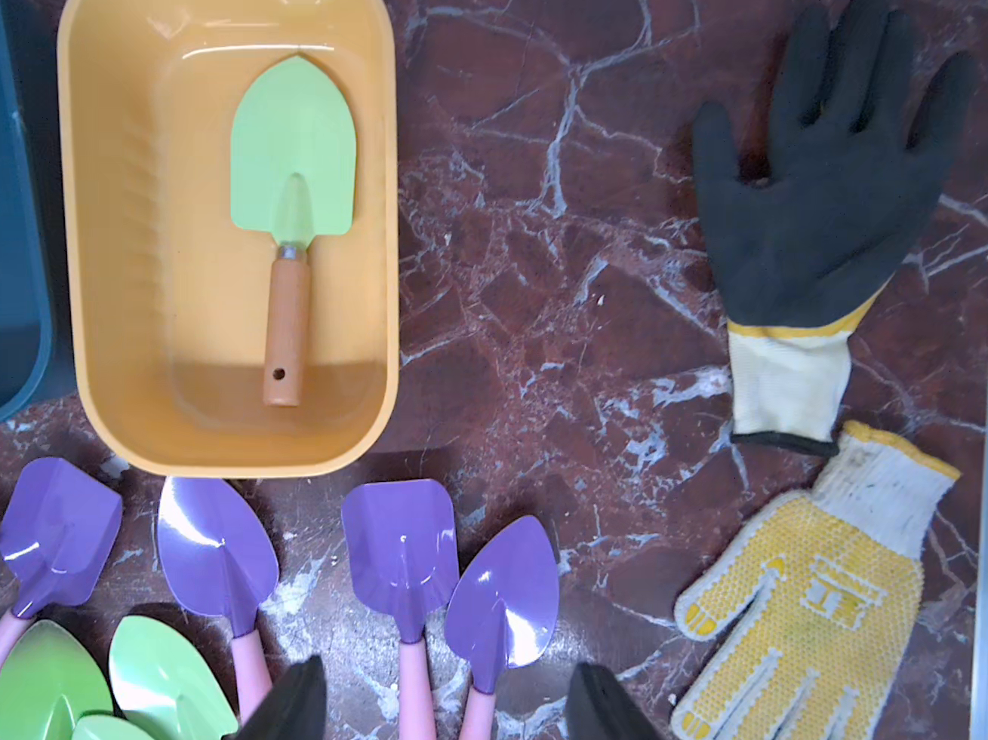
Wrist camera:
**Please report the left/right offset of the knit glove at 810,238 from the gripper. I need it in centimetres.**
right: 20.9

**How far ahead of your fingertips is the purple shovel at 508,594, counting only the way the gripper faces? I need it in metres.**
0.177

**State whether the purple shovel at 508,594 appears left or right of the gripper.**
right

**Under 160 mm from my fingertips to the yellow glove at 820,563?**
No

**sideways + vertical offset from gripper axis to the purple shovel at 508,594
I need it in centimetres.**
right: 3.9, then down: 16.5

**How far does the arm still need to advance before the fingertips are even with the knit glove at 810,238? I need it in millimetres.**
239

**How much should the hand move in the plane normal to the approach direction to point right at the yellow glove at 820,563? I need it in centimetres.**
right: 23.9, then down: 14.7

